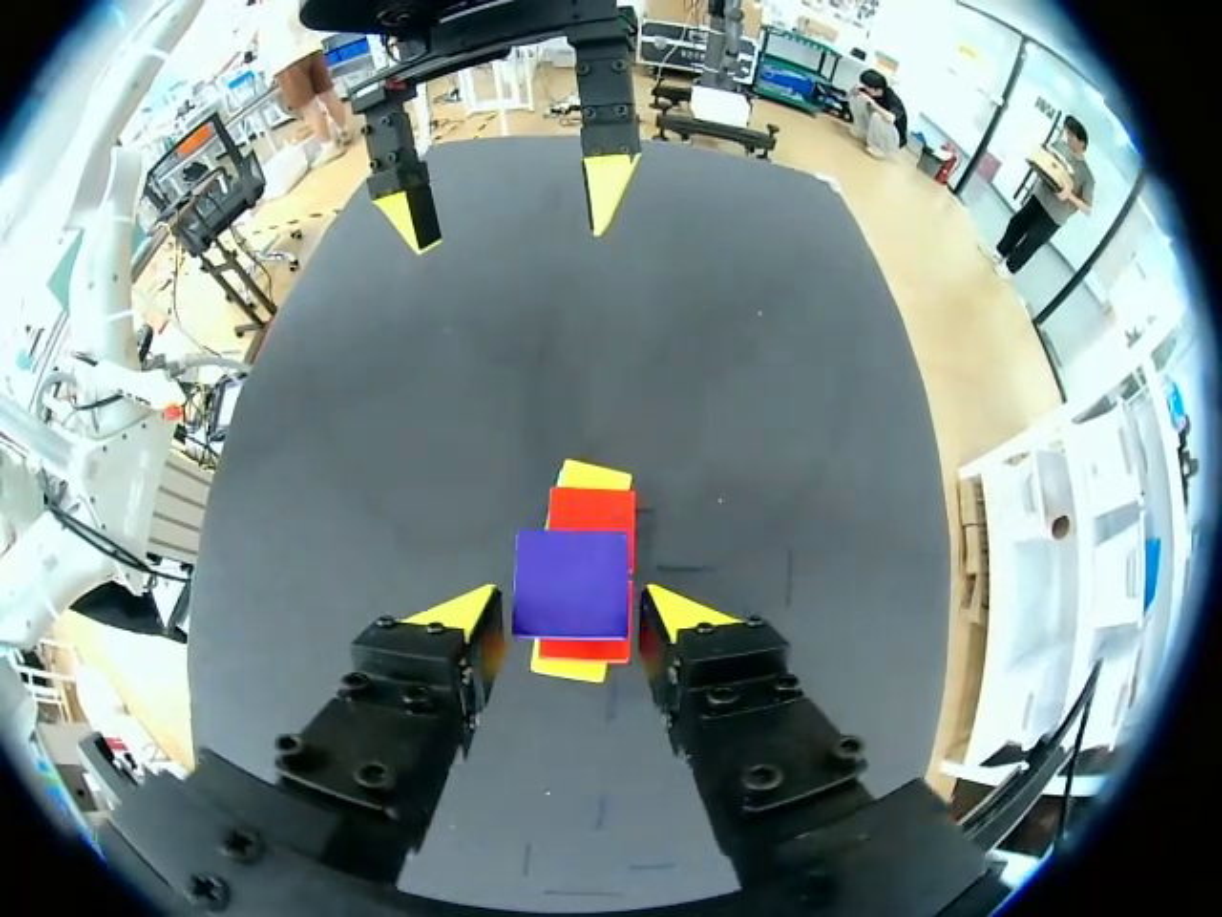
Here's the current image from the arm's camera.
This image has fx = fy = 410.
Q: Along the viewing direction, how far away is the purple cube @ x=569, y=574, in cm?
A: The camera is 10.3cm from the purple cube @ x=569, y=574.
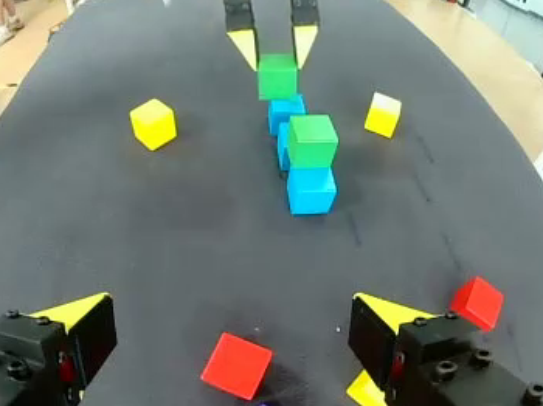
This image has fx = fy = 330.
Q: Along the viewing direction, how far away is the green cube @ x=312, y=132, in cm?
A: The camera is 22.9cm from the green cube @ x=312, y=132.
